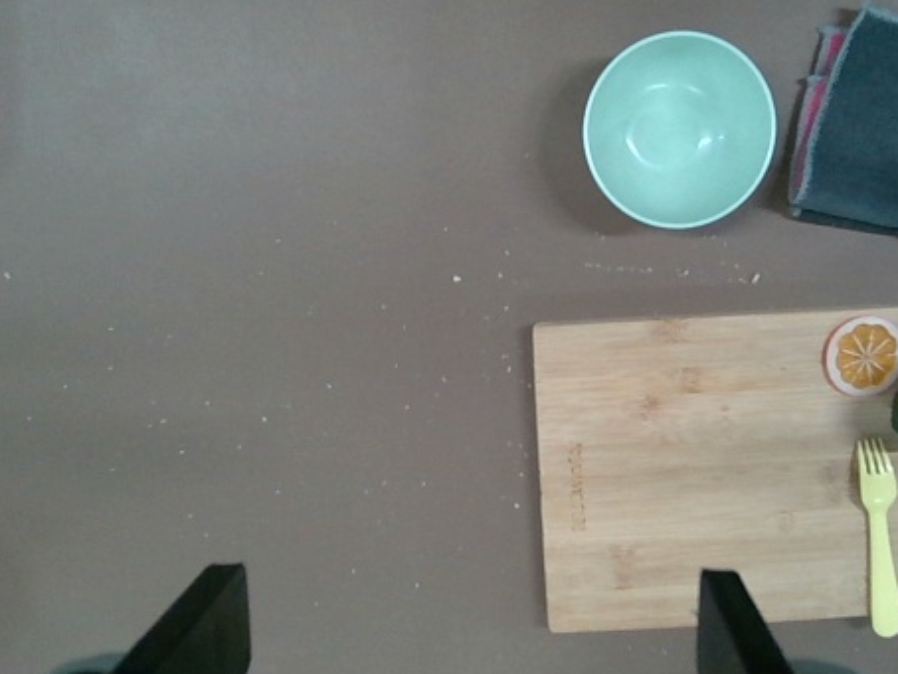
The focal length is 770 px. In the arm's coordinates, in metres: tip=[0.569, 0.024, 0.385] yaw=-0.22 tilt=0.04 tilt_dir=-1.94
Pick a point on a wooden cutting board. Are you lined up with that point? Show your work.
Wooden cutting board: at (699, 435)
Going straight down, the gripper lands at: (513, 311)
Offset right in the picture ≈ 0.132 m
Offset up in the picture ≈ -0.089 m
Picture right, in the arm's axes = (cos(yaw), sin(yaw)) = (cos(-0.22), sin(-0.22)) = (0.976, -0.218)
Picture up, in the arm's axes = (-sin(yaw), cos(yaw)) = (0.218, 0.976)
Move = offset right × picture right + offset up × picture up = 0.132 × (0.976, -0.218) + (-0.089) × (0.218, 0.976) = (0.109, -0.116) m
New position = tip + move = (0.569, 0.024) + (0.109, -0.116) = (0.678, -0.092) m
Length of the move = √(0.109² + (-0.116)²) = 0.159 m
Lined up (within 0.02 m)? 0.159 ≥ 0.02, so no
